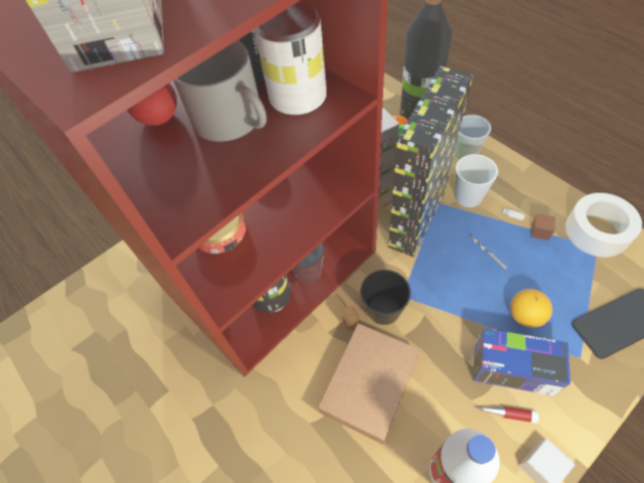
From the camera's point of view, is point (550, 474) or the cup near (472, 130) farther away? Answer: the cup near (472, 130)
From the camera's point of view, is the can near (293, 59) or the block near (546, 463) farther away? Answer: the block
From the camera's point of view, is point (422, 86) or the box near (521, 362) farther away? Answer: point (422, 86)
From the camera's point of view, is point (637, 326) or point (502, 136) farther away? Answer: point (502, 136)
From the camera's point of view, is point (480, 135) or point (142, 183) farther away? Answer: point (480, 135)
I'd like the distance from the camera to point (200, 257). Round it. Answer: 71 centimetres
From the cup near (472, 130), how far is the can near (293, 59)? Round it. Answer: 62 centimetres
